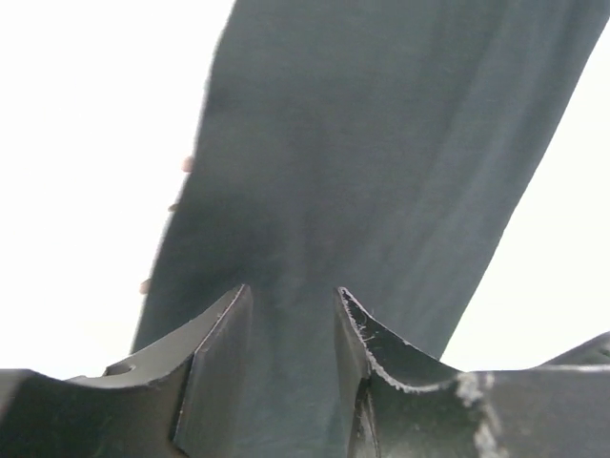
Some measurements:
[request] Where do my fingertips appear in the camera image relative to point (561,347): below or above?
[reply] The fingertips appear above point (561,347) in the camera image.
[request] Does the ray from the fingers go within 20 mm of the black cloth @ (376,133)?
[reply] No
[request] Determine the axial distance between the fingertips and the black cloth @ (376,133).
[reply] 79 mm ahead.
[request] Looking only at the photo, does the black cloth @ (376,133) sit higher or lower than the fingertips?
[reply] In the photo, the black cloth @ (376,133) appears higher than the fingertips.
